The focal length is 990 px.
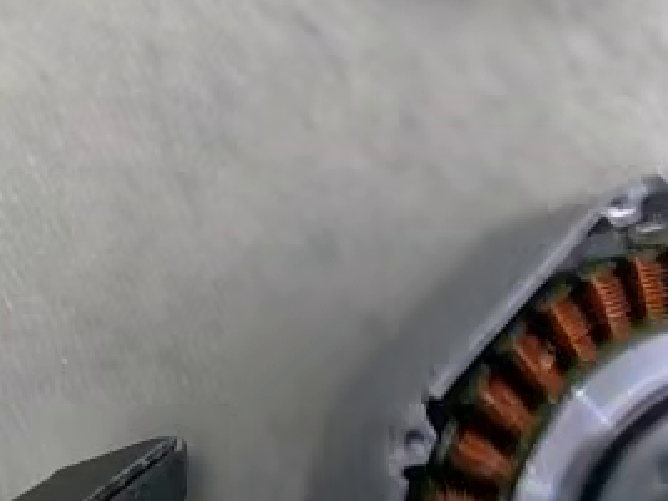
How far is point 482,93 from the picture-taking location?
0.428ft

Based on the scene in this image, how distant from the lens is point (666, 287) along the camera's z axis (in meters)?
0.105

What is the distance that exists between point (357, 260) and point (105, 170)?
1.21 inches

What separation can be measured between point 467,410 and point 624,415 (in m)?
0.017

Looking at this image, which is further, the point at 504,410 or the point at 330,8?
the point at 330,8

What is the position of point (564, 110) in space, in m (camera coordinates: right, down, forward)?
(0.032, -0.019, 0.137)

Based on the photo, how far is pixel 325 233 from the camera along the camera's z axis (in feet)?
0.388

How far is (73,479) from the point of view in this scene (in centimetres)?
8.0

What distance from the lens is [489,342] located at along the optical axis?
0.097 metres

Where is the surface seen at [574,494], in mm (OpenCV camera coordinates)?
(25, 25, 100)

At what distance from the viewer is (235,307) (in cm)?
11.2

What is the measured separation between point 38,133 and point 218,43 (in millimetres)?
23

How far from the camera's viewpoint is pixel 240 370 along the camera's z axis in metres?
0.111

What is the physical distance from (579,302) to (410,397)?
2.6cm

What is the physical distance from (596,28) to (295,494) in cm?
7.8

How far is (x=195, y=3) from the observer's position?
0.380 ft

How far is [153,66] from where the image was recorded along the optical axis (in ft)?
0.370

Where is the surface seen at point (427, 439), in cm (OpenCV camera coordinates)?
(1.0, 2.0, 10.1)
